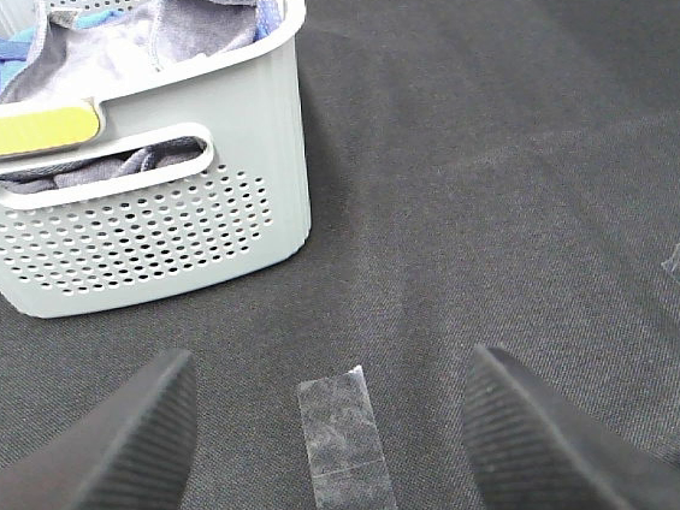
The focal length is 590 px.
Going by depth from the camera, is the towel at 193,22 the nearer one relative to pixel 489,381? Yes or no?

no

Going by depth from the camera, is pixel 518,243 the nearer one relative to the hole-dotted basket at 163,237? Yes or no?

no

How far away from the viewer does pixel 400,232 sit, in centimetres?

47 cm

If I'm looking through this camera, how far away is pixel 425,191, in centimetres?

49 cm

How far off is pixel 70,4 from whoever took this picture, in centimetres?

59 cm

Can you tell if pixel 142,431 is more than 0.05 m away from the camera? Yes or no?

yes

